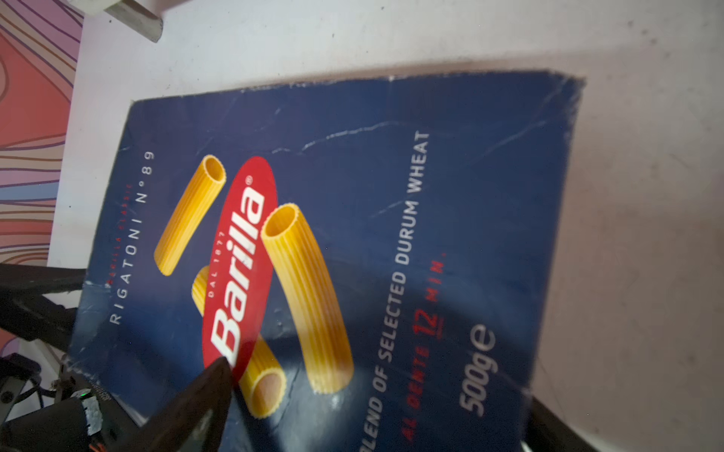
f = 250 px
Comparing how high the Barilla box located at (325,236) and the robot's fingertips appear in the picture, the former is higher.
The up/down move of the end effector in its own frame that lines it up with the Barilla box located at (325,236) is 1.8 inches up.
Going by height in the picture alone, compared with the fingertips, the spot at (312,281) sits higher.
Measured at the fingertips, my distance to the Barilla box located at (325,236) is 1.9 inches.
